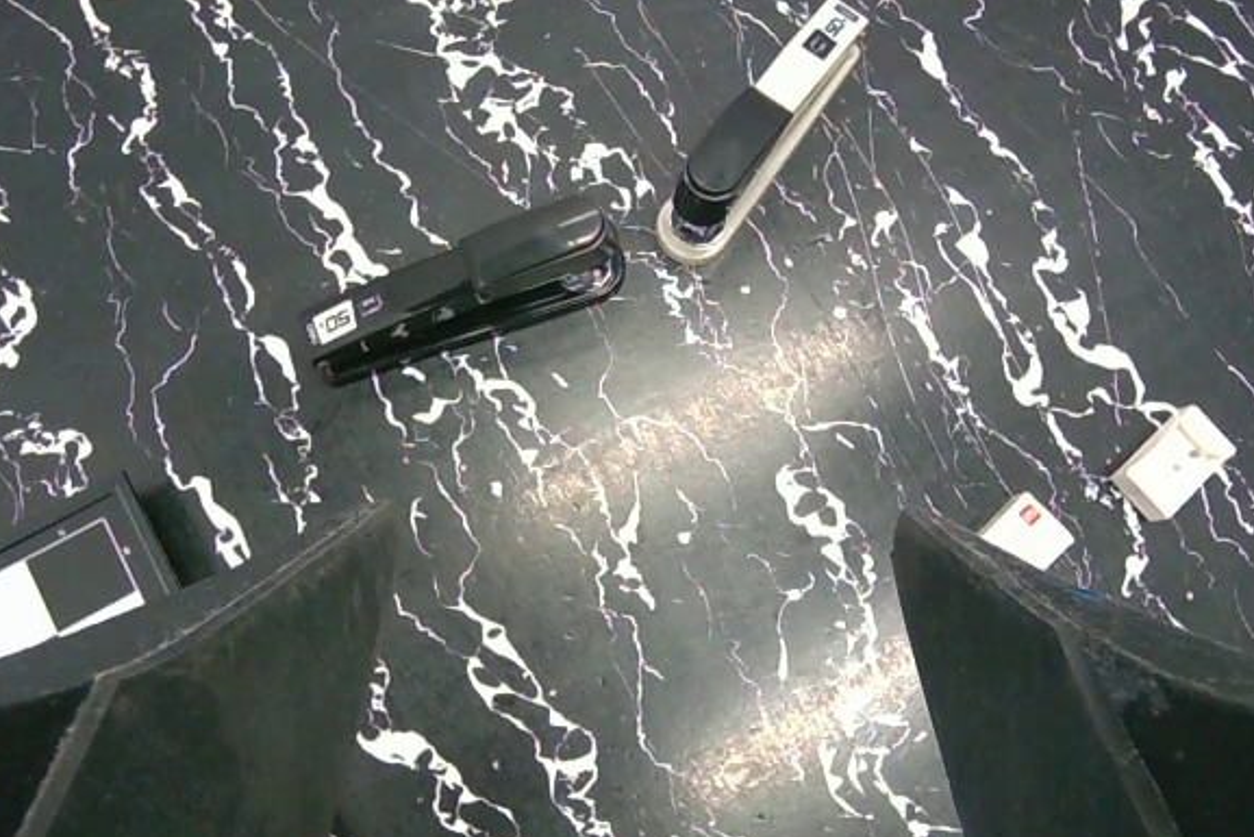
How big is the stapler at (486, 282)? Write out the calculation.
Real size ≈ 14.3 cm
Endpoints: (307, 342), (616, 239)
Size in pixels = √((616 - 307)² + (342 - 239)²) = 326 px
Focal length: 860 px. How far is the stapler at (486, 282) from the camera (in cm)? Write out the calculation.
Distance from the camera = focal length · real size / size in pixels = 860 · 14.3 / 326 = 37.7 cm
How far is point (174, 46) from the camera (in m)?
0.431
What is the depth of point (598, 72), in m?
0.443
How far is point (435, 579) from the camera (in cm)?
39.0
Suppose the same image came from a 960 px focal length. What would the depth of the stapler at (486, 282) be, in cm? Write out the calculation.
Distance from the camera = focal length · real size / size in pixels = 960 · 14.3 / 326 = 42.1 cm
